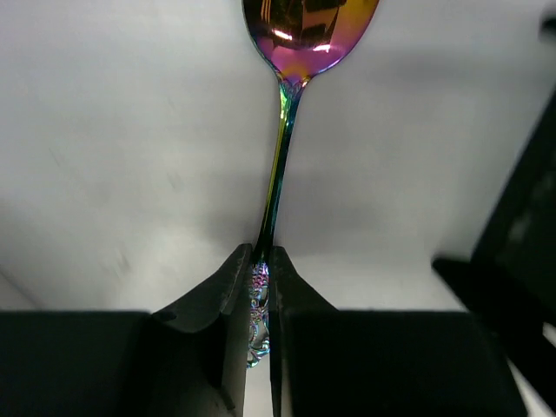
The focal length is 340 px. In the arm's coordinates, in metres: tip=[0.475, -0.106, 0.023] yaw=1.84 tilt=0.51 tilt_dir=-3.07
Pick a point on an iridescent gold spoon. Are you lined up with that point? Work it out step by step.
Iridescent gold spoon: at (301, 36)
Where the gripper would land: (262, 252)
Error right in the image ≈ 0.013 m
Error up in the image ≈ 0.085 m
Image right, in the arm's axes = (cos(yaw), sin(yaw)) = (cos(1.84), sin(1.84)) = (-0.266, 0.964)
Image up, in the arm's axes = (-sin(yaw), cos(yaw)) = (-0.964, -0.266)
Move = error right * image right + error up * image up = 0.013 * (-0.266, 0.964) + 0.085 * (-0.964, -0.266) = (-0.085, -0.010) m
Target = tip + move = (0.475, -0.106) + (-0.085, -0.010) = (0.390, -0.116) m
Length of the move = sqrt((-0.085)^2 + (-0.010)^2) = 0.086 m
Lined up (within 0.02 m)? 0.086 >= 0.02, so no
